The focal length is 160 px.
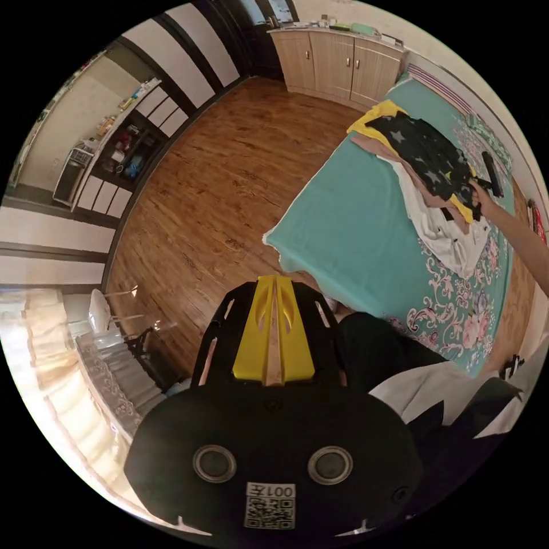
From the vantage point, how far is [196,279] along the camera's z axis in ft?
4.245

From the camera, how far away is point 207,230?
4.166 feet

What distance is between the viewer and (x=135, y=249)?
1.520 metres

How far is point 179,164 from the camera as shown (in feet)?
4.552

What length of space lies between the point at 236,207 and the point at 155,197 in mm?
1216

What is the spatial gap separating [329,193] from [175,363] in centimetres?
192.4

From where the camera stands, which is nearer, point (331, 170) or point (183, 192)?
point (331, 170)

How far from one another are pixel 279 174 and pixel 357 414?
1.398m

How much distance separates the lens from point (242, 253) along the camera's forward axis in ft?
3.930

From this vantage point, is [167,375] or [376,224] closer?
[376,224]

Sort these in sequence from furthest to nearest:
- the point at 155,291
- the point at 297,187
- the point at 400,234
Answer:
the point at 155,291 > the point at 297,187 > the point at 400,234

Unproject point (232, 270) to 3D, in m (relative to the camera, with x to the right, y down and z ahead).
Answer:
(-0.339, -0.067, 1.217)

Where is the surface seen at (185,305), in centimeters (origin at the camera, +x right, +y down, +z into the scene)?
(-82.6, 23.8, 132.3)

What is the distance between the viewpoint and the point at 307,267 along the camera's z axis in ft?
1.746

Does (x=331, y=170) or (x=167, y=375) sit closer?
(x=331, y=170)

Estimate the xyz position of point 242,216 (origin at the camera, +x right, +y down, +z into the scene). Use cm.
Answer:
(-26.4, -49.0, 119.9)

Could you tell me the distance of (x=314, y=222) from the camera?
52.2 centimetres

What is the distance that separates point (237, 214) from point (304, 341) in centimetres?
130.1

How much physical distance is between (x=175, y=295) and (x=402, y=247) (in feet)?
5.492

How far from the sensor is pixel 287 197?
1.116 m

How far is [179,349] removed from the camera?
1.348 m

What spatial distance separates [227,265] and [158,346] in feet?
4.218

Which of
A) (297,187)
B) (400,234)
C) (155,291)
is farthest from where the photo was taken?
(155,291)
